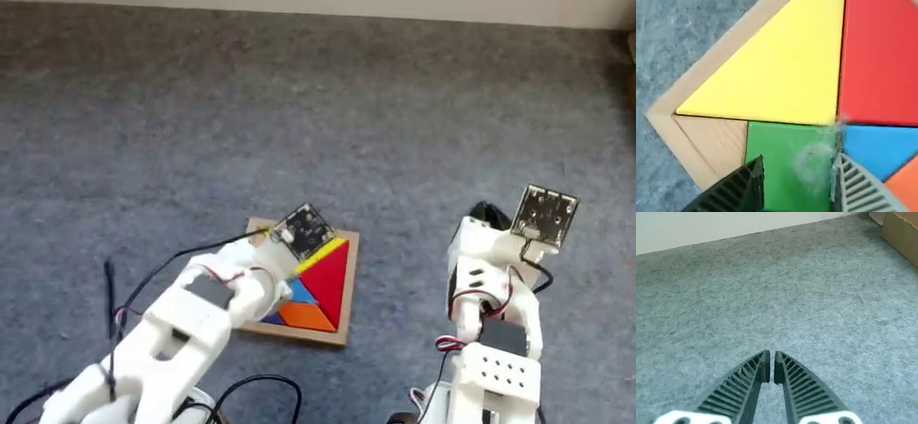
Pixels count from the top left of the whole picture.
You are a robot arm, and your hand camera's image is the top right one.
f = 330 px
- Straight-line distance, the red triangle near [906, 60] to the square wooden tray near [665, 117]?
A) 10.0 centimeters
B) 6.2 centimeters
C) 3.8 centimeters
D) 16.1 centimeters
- A)
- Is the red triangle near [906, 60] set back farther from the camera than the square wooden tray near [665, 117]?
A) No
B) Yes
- A)
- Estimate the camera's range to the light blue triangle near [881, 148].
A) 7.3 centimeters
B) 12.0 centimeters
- B)
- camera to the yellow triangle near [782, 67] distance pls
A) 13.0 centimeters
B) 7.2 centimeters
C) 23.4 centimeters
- A)
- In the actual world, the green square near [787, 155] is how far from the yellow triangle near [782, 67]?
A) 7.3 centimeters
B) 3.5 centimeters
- B)
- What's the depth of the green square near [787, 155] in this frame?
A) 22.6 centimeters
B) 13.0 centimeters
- B)
